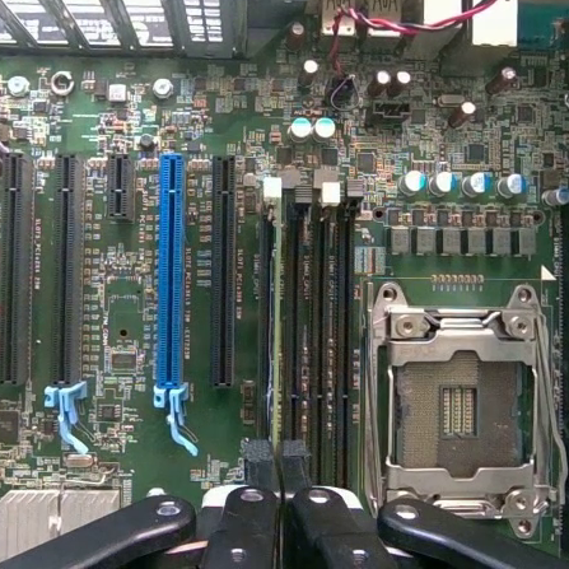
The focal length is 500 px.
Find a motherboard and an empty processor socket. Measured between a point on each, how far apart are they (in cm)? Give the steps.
Motherboard: pixel (125, 327), depth ≈ 20.1 cm
Empty processor socket: pixel (461, 405), depth ≈ 20.1 cm
Difference across the image ≈ 13.9 cm
Depth difference = 20.1 - 20.1 = 0.0 cm
Total distance = √(difference across the image² + depth difference²) = √(13.9² + 0.0²) = 13.9 cm
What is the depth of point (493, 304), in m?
0.20
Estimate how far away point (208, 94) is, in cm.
20.5
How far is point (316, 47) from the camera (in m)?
0.20
